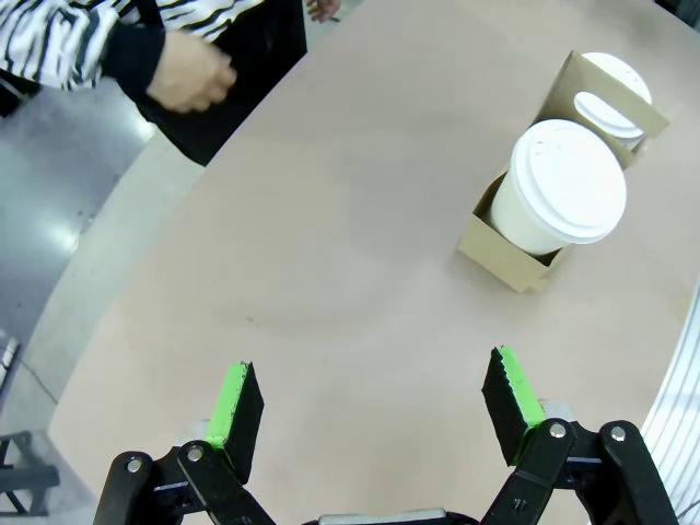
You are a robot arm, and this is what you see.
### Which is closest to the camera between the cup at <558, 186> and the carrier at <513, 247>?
The cup.

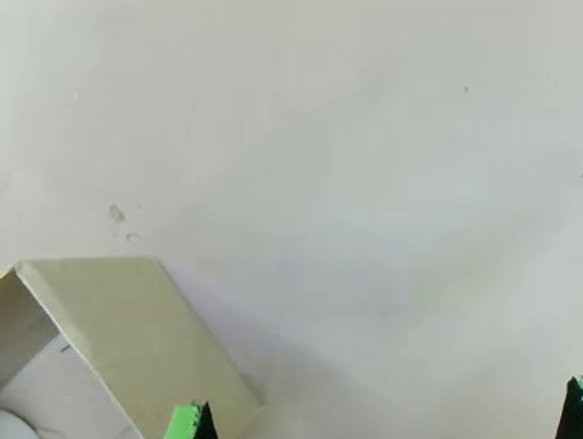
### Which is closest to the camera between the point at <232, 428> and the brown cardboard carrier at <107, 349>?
The brown cardboard carrier at <107, 349>.

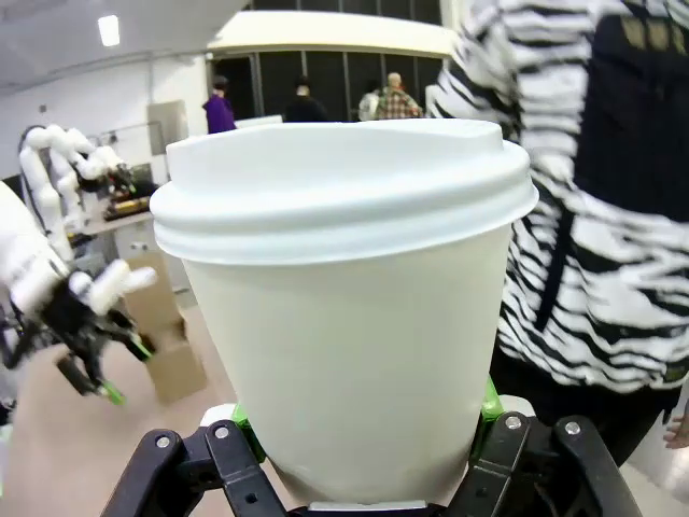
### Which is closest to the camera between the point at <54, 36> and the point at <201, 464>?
The point at <201, 464>.

